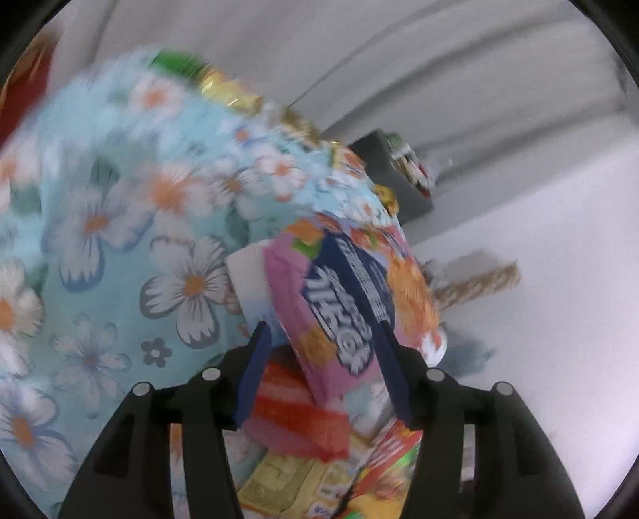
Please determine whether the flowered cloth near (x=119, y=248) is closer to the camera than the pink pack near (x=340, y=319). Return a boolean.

true

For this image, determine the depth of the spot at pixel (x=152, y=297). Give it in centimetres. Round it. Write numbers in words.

twelve centimetres

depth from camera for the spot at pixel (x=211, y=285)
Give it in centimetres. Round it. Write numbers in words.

sixteen centimetres

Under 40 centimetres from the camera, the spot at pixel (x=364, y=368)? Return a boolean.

true

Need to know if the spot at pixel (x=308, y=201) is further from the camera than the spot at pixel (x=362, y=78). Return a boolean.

false

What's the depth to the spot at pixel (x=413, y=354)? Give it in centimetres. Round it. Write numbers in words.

nine centimetres

